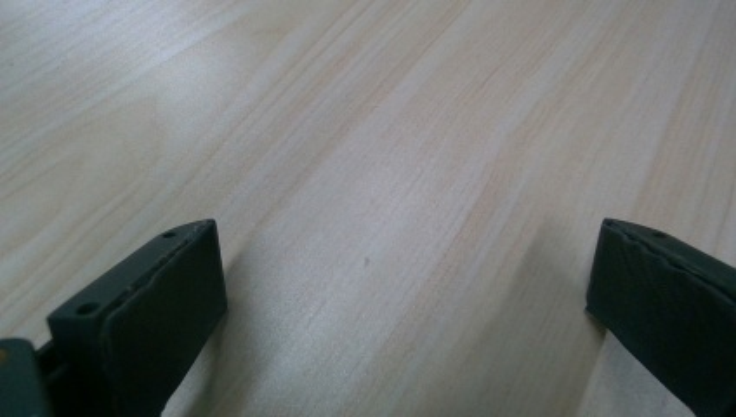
[INFO] camera-to-spot at pixel (455,237) distance: 0.11m
[INFO] which nearer the spot at pixel (601,339) vs the spot at pixel (99,155): The spot at pixel (601,339)
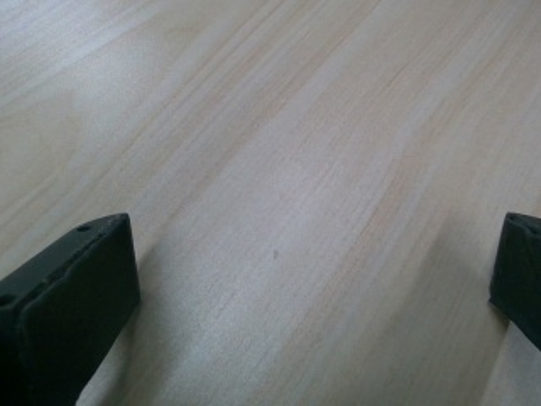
[INFO] camera-to-spot at pixel (75,97) distance: 0.13m
[INFO] which nearer the spot at pixel (482,71) vs the spot at pixel (198,303): The spot at pixel (198,303)
